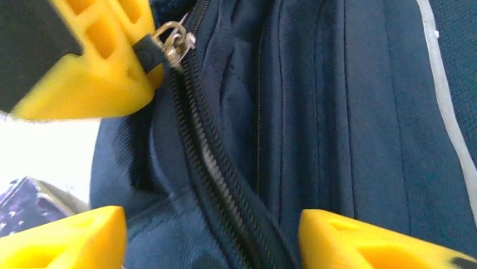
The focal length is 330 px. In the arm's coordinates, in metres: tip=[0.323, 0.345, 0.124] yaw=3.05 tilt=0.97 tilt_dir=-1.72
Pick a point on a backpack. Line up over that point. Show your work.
Backpack: pixel (223, 156)
Where the gripper would land: (213, 224)
Gap right in the image ≈ 0.002 m
Gap up in the image ≈ 0.017 m
Image right, in the arm's axes = (cos(yaw), sin(yaw)) = (cos(3.05), sin(3.05)) = (-0.996, 0.091)
Image up, in the arm's axes = (-sin(yaw), cos(yaw)) = (-0.091, -0.996)
Move = gap right * image right + gap up * image up = 0.002 * (-0.996, 0.091) + 0.017 * (-0.091, -0.996) = (-0.004, -0.017) m
New position = tip + move = (0.323, 0.345) + (-0.004, -0.017) = (0.319, 0.328) m
Distance to move = sqrt((-0.004)^2 + (-0.017)^2) = 0.017 m
Lined up already (within 0.02 m)? 0.017 < 0.02, so yes
